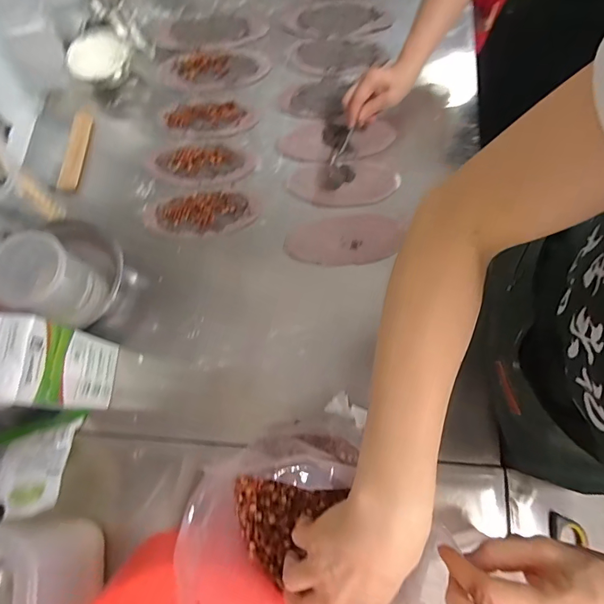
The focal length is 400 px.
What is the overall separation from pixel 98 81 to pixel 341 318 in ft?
2.002

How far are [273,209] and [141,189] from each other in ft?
0.763

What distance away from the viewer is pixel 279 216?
0.667 metres

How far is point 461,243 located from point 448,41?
0.734m

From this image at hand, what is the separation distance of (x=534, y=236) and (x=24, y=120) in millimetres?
856

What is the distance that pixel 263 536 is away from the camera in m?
0.393

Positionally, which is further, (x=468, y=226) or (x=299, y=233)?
(x=299, y=233)

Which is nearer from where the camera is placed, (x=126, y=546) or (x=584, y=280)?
(x=584, y=280)

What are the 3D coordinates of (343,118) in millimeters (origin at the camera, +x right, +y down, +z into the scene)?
(74, -324, 712)

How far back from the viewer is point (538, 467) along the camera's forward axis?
50.5 centimetres

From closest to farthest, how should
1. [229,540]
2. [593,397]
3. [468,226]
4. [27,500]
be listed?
[468,226] < [593,397] < [229,540] < [27,500]

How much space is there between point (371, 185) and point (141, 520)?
61.2 centimetres

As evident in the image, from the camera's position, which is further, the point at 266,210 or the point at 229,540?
the point at 266,210

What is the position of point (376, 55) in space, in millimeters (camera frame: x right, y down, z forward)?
(140, -462, 754)

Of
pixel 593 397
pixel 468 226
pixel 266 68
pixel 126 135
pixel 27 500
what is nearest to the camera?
pixel 468 226

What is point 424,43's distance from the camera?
0.638 m

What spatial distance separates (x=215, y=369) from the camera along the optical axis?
0.602m

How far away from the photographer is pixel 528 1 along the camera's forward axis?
2.208 feet

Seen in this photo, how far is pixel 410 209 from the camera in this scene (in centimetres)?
65.0

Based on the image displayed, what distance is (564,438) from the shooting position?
42.9 cm

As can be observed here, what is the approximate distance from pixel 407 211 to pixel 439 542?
19.06 inches

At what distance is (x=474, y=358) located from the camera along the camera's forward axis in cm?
57.1

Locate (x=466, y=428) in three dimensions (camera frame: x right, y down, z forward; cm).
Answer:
(22.8, 17.6, 55.8)
